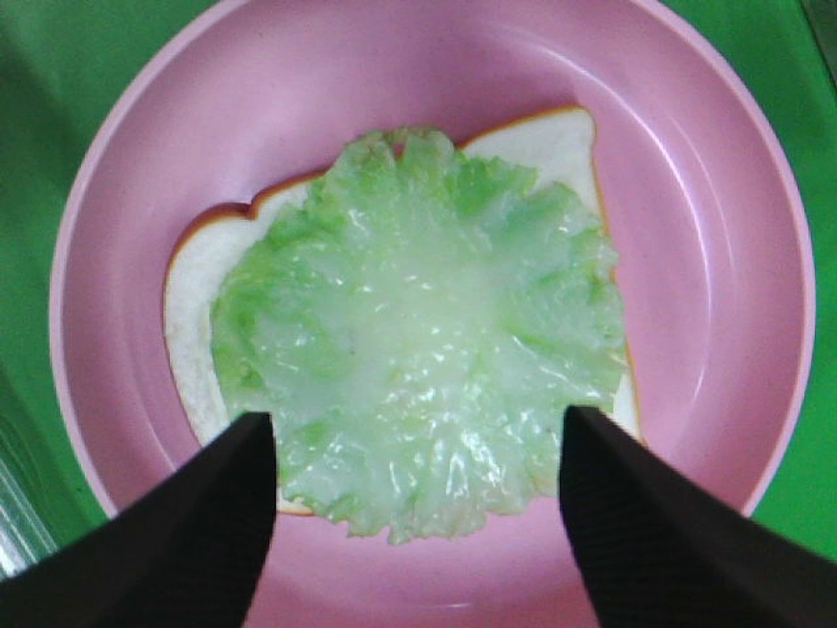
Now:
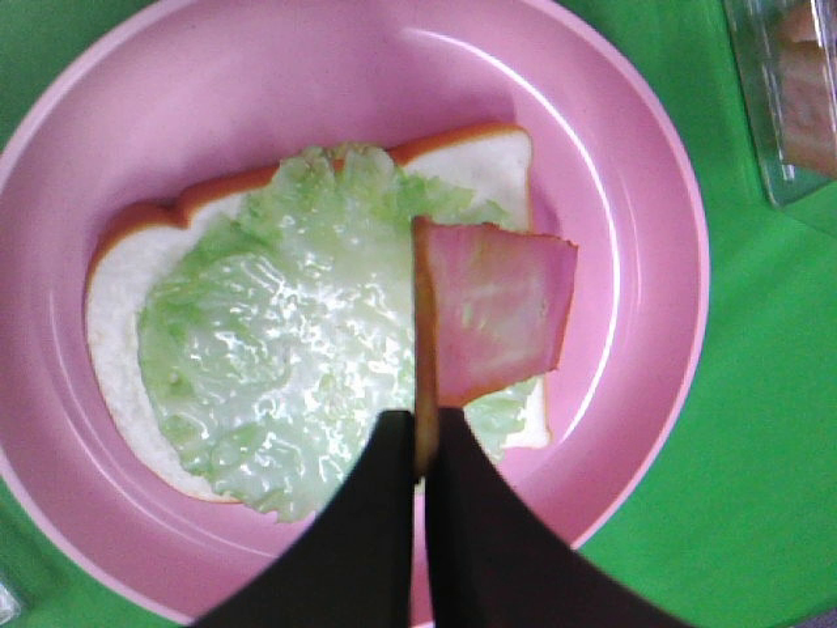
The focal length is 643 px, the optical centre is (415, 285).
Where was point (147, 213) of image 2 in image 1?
[221, 211]
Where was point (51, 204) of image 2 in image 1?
[137, 203]
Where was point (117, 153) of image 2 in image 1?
[196, 156]
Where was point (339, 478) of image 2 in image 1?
[412, 487]
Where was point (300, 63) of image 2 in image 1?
[362, 64]
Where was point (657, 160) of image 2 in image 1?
[736, 131]
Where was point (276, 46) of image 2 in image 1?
[339, 47]
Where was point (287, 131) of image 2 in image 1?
[352, 132]
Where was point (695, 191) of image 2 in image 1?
[783, 160]
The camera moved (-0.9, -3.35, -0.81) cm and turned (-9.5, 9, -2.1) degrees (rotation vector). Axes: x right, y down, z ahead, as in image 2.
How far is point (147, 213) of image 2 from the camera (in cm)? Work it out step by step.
Match in image 1: (221, 211)
Lens distortion: small
With the camera's turn undone = (221, 211) rotated by (9.5, -9, 2.1) degrees = (100, 81)
Shift in y = 81 − 213 = -132 px
Pixels from centre = 81 − 285 = -204 px
Depth = (focal length × move down − pixels from centre × move ahead) ÷ shift = (643 × (-3.35) − (-204) × (-0.81)) ÷ (-132) = (-2154.05 − 165.24) ÷ (-132) = -2319.29 ÷ (-132) = 17.6 cm
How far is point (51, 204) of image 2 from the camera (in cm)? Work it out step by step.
Match in image 1: (137, 203)
Lens distortion: small
With the camera's turn undone = (137, 203) rotated by (9.5, -9, 2.1) degrees = (-1, 65)
Shift in y = 65 − 204 = -139 px
Pixels from centre = 65 − 285 = -220 px
Depth = (focal length × move down − pixels from centre × move ahead) ÷ shift = (643 × (-3.35) − (-220) × (-0.81)) ÷ (-139) = (-2154.05 − 178.2) ÷ (-139) = -2332.25 ÷ (-139) = 16.8 cm
